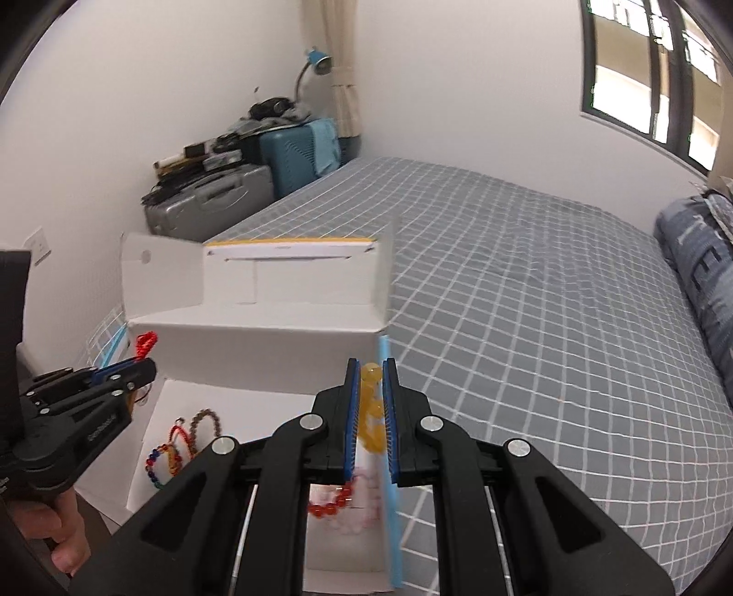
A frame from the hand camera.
[INFO] real distance the point at x=416, y=339 to the point at x=499, y=433: 7.6 in.
[INFO] distance from the point at x=360, y=522 to the point at x=181, y=319: 12.0 in.
[INFO] farther target (the point at x=181, y=319, the point at x=416, y=339): The point at x=416, y=339.
[INFO] foreground pick, the point at x=465, y=129 vs the point at x=578, y=306: The point at x=578, y=306.
[INFO] the point at x=360, y=522 or the point at x=499, y=433 in front: The point at x=360, y=522.
